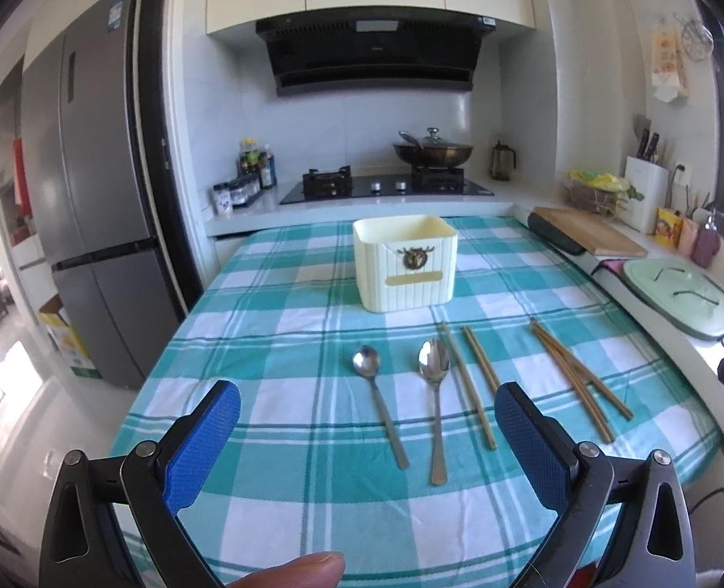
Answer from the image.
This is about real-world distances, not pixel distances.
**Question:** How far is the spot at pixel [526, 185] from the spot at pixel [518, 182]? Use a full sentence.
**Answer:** The actual distance between the spot at pixel [526, 185] and the spot at pixel [518, 182] is close to 7.4 centimeters.

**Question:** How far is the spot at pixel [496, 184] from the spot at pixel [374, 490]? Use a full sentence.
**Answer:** The actual distance between the spot at pixel [496, 184] and the spot at pixel [374, 490] is close to 122.7 centimeters.

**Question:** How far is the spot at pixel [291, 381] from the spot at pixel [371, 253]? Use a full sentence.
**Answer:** The actual distance between the spot at pixel [291, 381] and the spot at pixel [371, 253] is close to 21.5 centimeters.

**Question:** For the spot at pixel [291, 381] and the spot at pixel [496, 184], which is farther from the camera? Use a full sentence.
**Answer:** Of the spot at pixel [291, 381] and the spot at pixel [496, 184], the more distant from the viewpoint is the spot at pixel [496, 184].

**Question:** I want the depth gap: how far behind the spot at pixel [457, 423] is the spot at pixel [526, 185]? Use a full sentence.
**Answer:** The additional distance from the camera to the spot at pixel [526, 185], beyond the spot at pixel [457, 423], is 80.8 centimeters.

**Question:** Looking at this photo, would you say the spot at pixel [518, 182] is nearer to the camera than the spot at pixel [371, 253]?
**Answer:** Nope

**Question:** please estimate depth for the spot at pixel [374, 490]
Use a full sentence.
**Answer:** Along the camera's viewing axis, the spot at pixel [374, 490] is 24.3 centimeters out.

